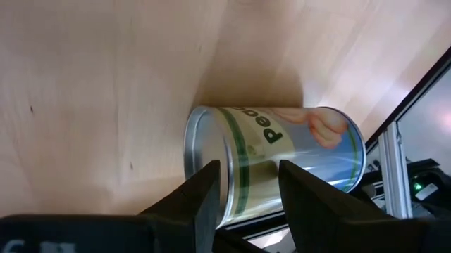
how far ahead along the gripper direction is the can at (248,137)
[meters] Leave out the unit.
0.008
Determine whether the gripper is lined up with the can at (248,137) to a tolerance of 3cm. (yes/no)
Yes.
